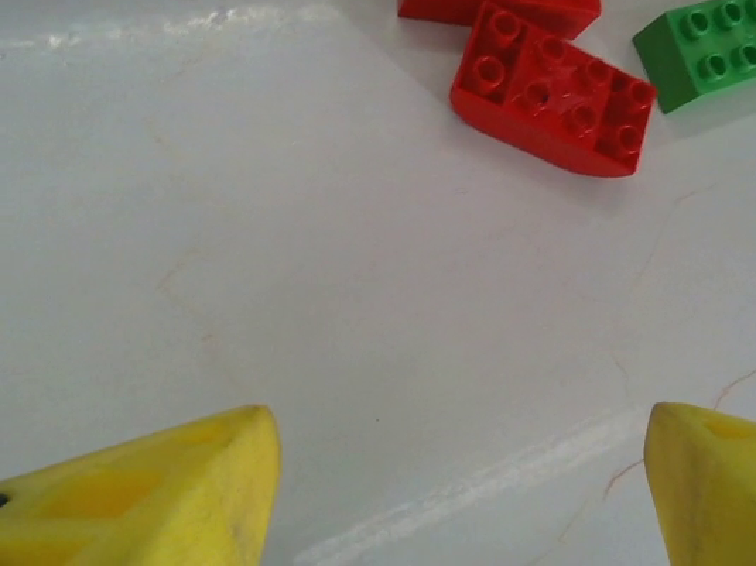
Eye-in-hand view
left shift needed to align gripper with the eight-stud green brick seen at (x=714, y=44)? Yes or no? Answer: no
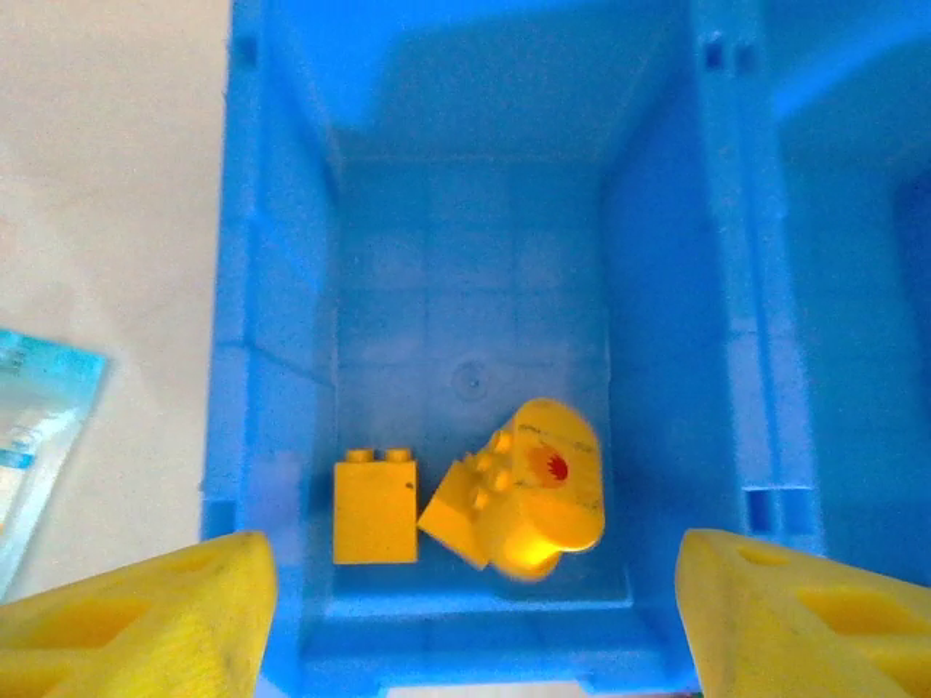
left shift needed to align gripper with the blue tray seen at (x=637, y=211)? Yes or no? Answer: no
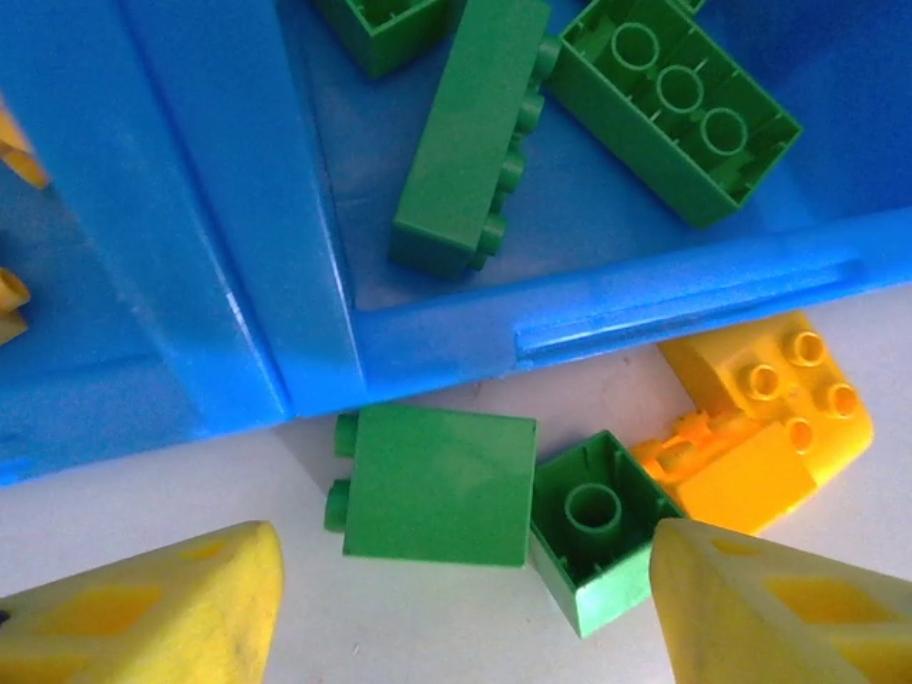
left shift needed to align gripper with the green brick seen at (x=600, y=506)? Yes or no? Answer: no
